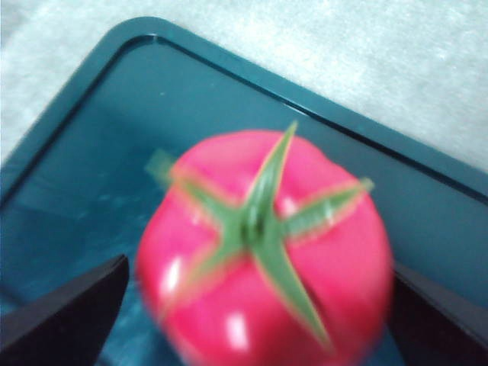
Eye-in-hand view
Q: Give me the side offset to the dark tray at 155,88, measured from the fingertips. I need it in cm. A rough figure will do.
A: 5 to the left
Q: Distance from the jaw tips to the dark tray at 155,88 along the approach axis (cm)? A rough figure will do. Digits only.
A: 8
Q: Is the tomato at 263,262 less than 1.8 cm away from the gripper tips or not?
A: no
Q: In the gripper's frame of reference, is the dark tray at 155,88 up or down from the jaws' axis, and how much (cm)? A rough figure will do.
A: 5 up
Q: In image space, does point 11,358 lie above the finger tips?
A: no
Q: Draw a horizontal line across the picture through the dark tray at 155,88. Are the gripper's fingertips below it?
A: yes
